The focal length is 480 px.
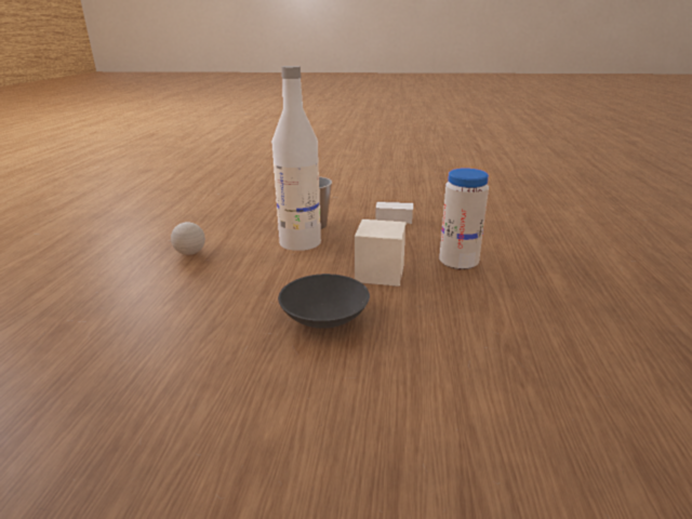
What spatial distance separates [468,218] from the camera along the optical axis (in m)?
0.73

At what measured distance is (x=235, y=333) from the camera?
620 mm

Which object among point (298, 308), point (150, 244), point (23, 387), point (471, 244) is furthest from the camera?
point (150, 244)

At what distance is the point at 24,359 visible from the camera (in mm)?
575

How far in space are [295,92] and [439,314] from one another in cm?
40.9

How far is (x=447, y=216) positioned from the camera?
74.9 cm

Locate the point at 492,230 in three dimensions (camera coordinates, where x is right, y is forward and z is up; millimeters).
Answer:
(283, 921, 55)

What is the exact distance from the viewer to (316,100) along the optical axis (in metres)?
2.52

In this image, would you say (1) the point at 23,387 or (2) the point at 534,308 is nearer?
(1) the point at 23,387

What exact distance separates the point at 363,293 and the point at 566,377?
269mm

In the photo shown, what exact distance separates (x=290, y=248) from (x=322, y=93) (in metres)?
2.12

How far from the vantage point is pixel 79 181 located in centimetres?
123.3

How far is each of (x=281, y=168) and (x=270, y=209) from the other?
0.26m

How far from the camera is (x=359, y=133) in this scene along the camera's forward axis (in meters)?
1.74

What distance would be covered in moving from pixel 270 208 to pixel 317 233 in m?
0.23

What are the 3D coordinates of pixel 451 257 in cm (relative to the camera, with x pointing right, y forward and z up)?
(17.0, 76.7, 0.3)

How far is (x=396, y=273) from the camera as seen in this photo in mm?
719

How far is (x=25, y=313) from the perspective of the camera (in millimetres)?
668

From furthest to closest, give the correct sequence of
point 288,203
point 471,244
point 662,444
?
point 288,203, point 471,244, point 662,444

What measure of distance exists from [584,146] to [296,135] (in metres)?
1.16

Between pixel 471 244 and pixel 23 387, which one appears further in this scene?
pixel 471 244

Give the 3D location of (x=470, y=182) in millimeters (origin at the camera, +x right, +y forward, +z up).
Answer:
(185, 707, 115)

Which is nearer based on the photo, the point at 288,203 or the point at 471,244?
the point at 471,244
